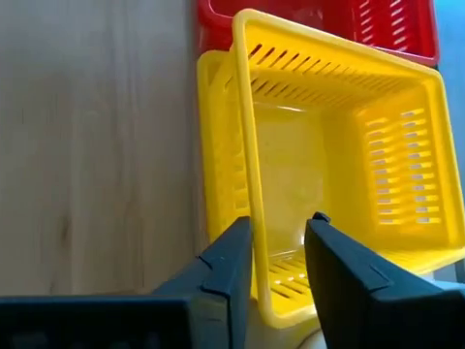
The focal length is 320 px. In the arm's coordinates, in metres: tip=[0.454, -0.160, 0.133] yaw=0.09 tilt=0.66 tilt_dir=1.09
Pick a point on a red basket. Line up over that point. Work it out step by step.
Red basket: at (390, 24)
Spot straight below the gripper: (191, 232)
Offset right in the image: about 0.171 m
Offset up in the image: about 0.192 m
Image right, in the arm's axes = (cos(yaw), sin(yaw)) = (cos(0.09), sin(0.09)) = (0.996, 0.090)
Image up, in the arm's axes = (-sin(yaw), cos(yaw)) = (-0.090, 0.996)
Move = offset right * image right + offset up * image up = 0.171 * (0.996, 0.090) + 0.192 * (-0.090, 0.996) = (0.153, 0.207) m
New position = tip + move = (0.454, -0.160) + (0.153, 0.207) = (0.607, 0.047) m
Distance to move = sqrt(0.153^2 + 0.207^2) = 0.257 m
Lined up before moving (within 0.02 m)? 0.257 >= 0.02, so no
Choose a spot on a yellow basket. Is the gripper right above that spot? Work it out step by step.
Yellow basket: at (325, 122)
Spot straight below the gripper: (191, 232)
Offset right in the image: about 0.111 m
Offset up in the image: about 0.096 m
Image right, in the arm's axes = (cos(yaw), sin(yaw)) = (cos(0.09), sin(0.09)) = (0.996, 0.090)
Image up, in the arm's axes = (-sin(yaw), cos(yaw)) = (-0.090, 0.996)
Move = offset right * image right + offset up * image up = 0.111 * (0.996, 0.090) + 0.096 * (-0.090, 0.996) = (0.102, 0.106) m
New position = tip + move = (0.454, -0.160) + (0.102, 0.106) = (0.556, -0.054) m
Distance to move = sqrt(0.102^2 + 0.106^2) = 0.147 m
Lined up (within 0.02 m)? 0.147 >= 0.02, so no
